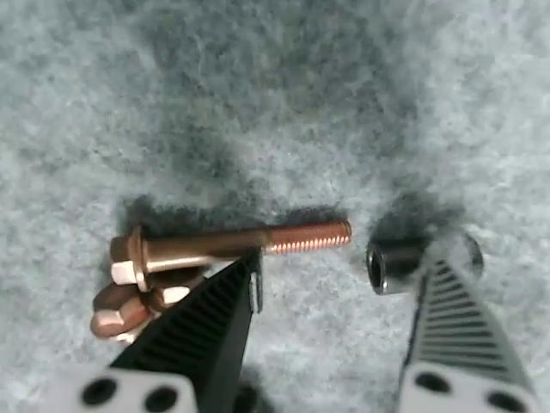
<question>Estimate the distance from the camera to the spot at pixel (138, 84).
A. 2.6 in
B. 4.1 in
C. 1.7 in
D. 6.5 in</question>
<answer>B. 4.1 in</answer>
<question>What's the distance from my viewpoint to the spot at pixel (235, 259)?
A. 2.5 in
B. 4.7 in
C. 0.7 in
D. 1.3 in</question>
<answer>B. 4.7 in</answer>
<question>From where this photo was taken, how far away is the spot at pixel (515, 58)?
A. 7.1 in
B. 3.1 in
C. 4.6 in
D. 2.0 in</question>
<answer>C. 4.6 in</answer>
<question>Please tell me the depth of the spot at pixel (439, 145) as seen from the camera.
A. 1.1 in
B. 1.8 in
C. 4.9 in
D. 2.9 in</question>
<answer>C. 4.9 in</answer>
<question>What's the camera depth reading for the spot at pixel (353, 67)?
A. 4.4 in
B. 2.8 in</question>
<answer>A. 4.4 in</answer>
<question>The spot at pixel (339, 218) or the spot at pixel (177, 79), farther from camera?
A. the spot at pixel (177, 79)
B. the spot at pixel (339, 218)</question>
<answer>B. the spot at pixel (339, 218)</answer>
